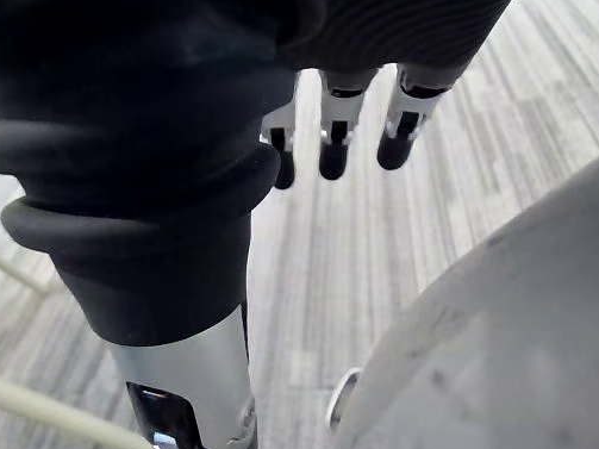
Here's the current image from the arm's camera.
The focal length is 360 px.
From this vantage point, how far off is the point at column 217, row 64? Give it in inches. Answer in a sentence.

The photo places the point at column 217, row 64 at a depth of 1.8 inches.

How much deeper does the point at column 513, row 226 sit in the image than the point at column 535, row 431? Give it in inches. Answer in a sentence.

How much farther the point at column 513, row 226 is than the point at column 535, row 431 from the camera: 0.9 inches.

The point at column 186, row 436 — depth? Give it in inches. Answer in a sentence.

The scene depth at the point at column 186, row 436 is 3.6 inches.

